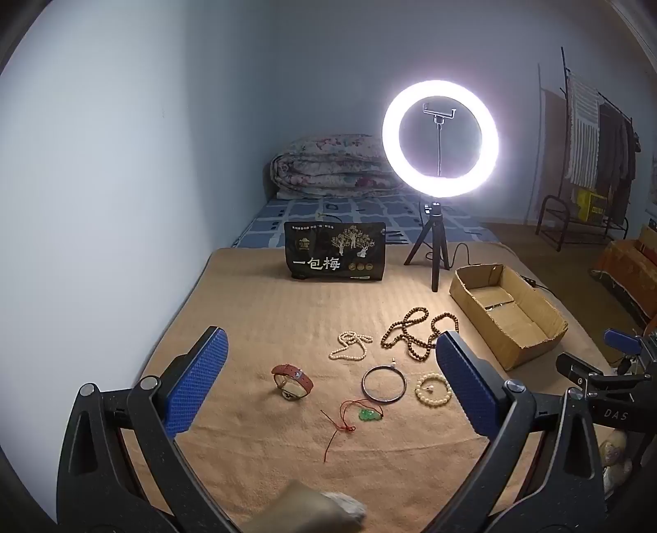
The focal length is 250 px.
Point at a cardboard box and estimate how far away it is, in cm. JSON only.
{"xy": [521, 326], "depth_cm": 41.5}
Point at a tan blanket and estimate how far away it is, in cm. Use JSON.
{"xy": [249, 441], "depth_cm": 27.0}
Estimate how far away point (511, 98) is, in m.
1.33
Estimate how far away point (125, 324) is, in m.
0.34
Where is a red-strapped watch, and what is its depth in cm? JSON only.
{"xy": [286, 374], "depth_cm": 32.2}
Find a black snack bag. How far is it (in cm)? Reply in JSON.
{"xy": [318, 249], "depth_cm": 59.6}
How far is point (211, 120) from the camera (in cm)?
64.4
